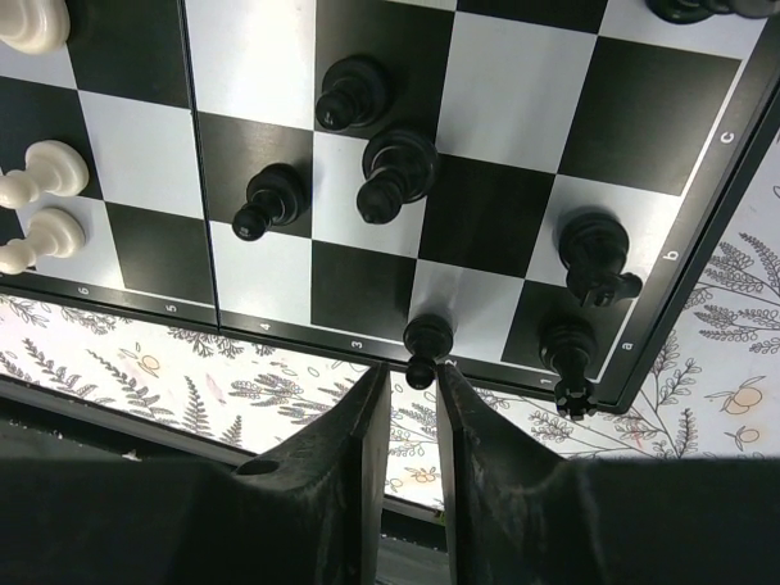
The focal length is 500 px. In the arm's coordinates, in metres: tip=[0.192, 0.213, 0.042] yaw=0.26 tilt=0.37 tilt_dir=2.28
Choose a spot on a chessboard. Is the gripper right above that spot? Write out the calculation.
Chessboard: at (557, 108)
Where the gripper would land: (409, 378)
Error right in the image ≈ 0.034 m
Error up in the image ≈ 0.075 m
Image right, in the arm's axes = (cos(yaw), sin(yaw)) = (cos(0.26), sin(0.26)) = (0.966, 0.257)
Image up, in the arm's axes = (-sin(yaw), cos(yaw)) = (-0.257, 0.966)
Move = error right × image right + error up × image up = 0.034 × (0.966, 0.257) + 0.075 × (-0.257, 0.966) = (0.014, 0.081) m
Target = tip + move = (0.192, 0.213) + (0.014, 0.081) = (0.206, 0.294) m
Length of the move = √(0.014² + 0.081²) = 0.082 m
Lined up (within 0.02 m)? 0.082 ≥ 0.02, so no
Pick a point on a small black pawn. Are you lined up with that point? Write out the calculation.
Small black pawn: at (275, 193)
Where the gripper would land: (409, 378)
Error right in the image ≈ -0.037 m
Error up in the image ≈ 0.053 m
Image right, in the arm's axes = (cos(yaw), sin(yaw)) = (cos(0.26), sin(0.26)) = (0.966, 0.257)
Image up, in the arm's axes = (-sin(yaw), cos(yaw)) = (-0.257, 0.966)
Move = error right × image right + error up × image up = -0.037 × (0.966, 0.257) + 0.053 × (-0.257, 0.966) = (-0.049, 0.042) m
Target = tip + move = (0.192, 0.213) + (-0.049, 0.042) = (0.143, 0.255) m
Length of the move = √((-0.049)² + 0.042²) = 0.065 m
Lined up (within 0.02 m)? 0.065 ≥ 0.02, so no
